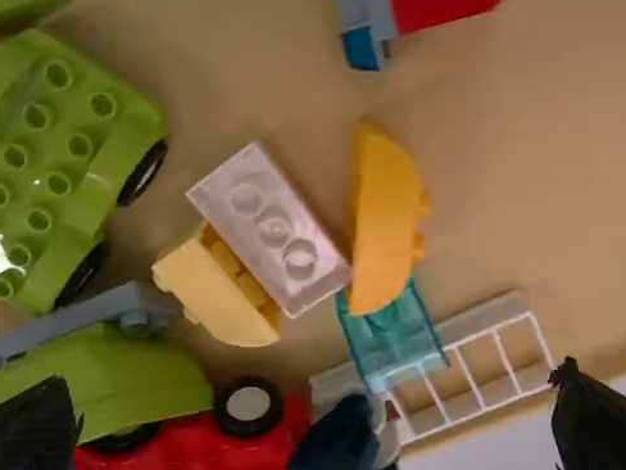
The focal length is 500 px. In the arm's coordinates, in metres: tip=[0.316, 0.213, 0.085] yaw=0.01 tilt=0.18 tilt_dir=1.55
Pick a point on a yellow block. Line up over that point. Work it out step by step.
Yellow block: pixel (222, 298)
Spot straight below the gripper: (313, 241)
Error right in the picture ≈ -0.032 m
Error up in the picture ≈ -0.015 m
Picture right, in the arm's axes = (cos(yaw), sin(yaw)) = (cos(0.01), sin(0.01)) = (1.000, 0.010)
Picture up, in the arm's axes = (-sin(yaw), cos(yaw)) = (-0.010, 1.000)
Move = error right × picture right + error up × picture up = -0.032 × (1.000, 0.010) + (-0.015) × (-0.010, 1.000) = (-0.032, -0.015) m
Target = tip + move = (0.316, 0.213) + (-0.032, -0.015) = (0.284, 0.198) m
Distance to move = √((-0.032)² + (-0.015)²) = 0.035 m
Lined up already (within 0.02 m)? 0.035 ≥ 0.02, so no
